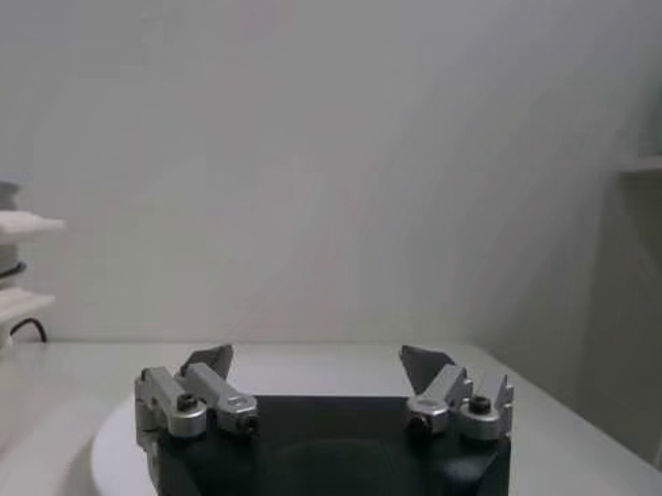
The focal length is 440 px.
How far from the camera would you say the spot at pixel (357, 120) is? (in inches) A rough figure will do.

~25 inches

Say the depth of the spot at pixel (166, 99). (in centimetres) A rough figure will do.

~61 centimetres

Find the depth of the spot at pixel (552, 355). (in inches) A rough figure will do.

~29 inches

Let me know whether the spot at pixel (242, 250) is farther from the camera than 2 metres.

no

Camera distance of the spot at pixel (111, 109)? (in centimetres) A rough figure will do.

~60 centimetres

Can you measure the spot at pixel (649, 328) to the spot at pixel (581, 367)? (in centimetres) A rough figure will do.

~12 centimetres

